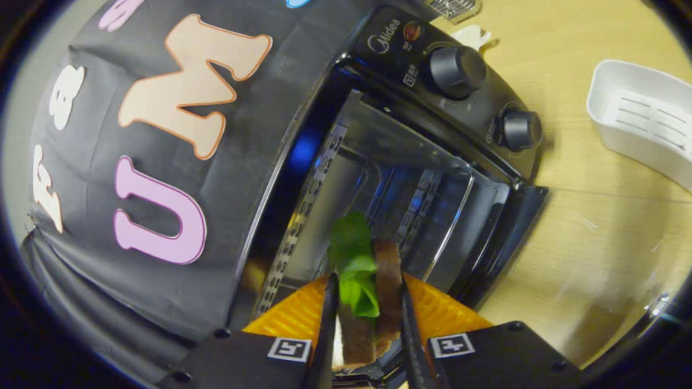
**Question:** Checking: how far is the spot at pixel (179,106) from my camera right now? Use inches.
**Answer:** ~17.9 in.

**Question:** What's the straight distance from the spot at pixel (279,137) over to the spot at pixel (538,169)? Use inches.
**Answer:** ~20.6 in.

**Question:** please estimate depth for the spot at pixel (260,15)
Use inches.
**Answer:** ~17.3 in.

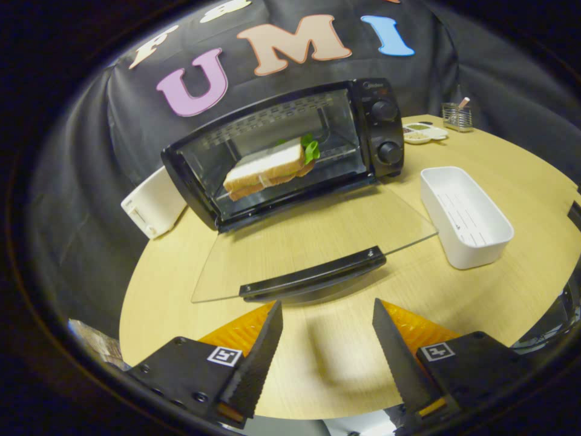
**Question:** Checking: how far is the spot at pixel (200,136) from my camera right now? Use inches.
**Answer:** ~9.2 in.

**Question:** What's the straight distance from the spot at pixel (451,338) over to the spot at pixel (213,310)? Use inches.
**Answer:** ~10.8 in.

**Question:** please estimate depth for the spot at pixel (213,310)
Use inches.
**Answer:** ~9.4 in.

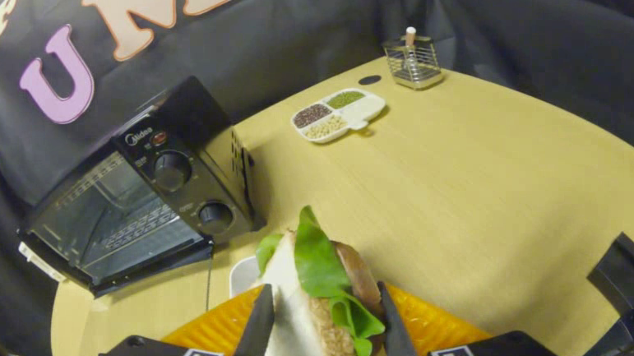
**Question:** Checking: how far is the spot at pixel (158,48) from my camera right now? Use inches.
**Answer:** ~20.2 in.

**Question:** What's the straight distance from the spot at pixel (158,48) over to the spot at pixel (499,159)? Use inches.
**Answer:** ~29.3 in.

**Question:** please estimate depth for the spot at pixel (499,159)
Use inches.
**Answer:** ~10.2 in.

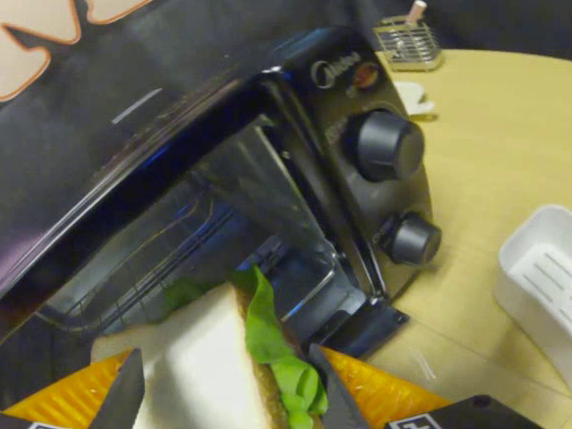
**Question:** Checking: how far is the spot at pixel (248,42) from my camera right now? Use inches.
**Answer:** ~22.0 in.

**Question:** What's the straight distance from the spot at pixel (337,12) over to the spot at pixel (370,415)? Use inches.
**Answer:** ~33.7 in.

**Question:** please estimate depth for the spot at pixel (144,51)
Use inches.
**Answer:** ~18.2 in.

